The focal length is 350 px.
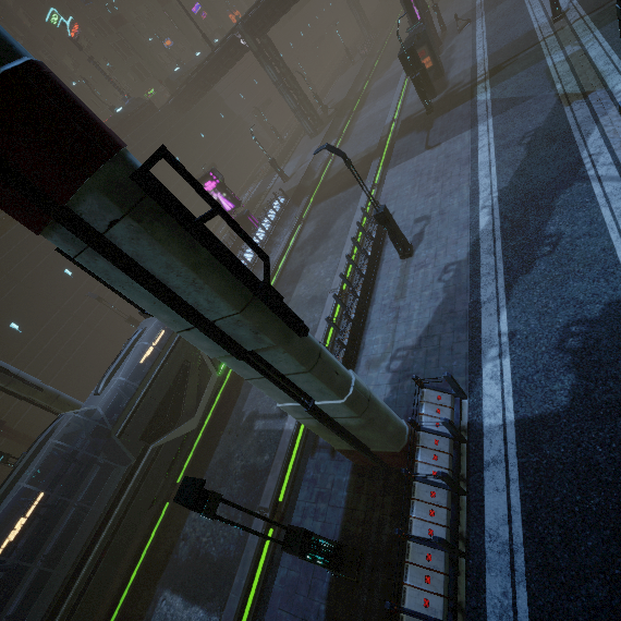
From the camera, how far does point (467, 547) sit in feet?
23.8

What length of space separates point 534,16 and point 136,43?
146ft

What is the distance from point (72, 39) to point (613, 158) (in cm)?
4639

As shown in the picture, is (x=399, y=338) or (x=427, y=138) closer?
(x=399, y=338)

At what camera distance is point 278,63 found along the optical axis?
35.7m

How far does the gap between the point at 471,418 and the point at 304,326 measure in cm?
573

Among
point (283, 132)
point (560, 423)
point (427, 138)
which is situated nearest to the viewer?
point (560, 423)

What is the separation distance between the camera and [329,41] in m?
76.9

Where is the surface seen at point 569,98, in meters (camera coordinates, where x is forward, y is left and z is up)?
(14.88, -11.28, 9.22)

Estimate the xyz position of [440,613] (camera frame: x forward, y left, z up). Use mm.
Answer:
(6588, -2493, -5790)

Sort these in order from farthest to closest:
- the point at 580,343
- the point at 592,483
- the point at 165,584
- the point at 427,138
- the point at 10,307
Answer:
the point at 10,307
the point at 427,138
the point at 165,584
the point at 580,343
the point at 592,483

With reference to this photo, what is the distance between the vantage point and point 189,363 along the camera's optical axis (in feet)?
54.0

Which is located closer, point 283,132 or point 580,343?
point 580,343

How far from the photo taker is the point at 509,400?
8.58m

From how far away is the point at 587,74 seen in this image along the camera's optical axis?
15.1 metres

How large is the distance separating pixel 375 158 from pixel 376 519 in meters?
23.2

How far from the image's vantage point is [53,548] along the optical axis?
13416mm

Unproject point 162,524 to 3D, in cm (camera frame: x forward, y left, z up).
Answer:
(1510, 630, -917)

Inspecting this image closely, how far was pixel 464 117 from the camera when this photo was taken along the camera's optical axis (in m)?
19.8

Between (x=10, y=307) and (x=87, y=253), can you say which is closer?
(x=87, y=253)

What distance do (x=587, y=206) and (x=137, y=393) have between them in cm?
1751

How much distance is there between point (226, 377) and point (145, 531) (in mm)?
7539

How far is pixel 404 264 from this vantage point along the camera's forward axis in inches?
576
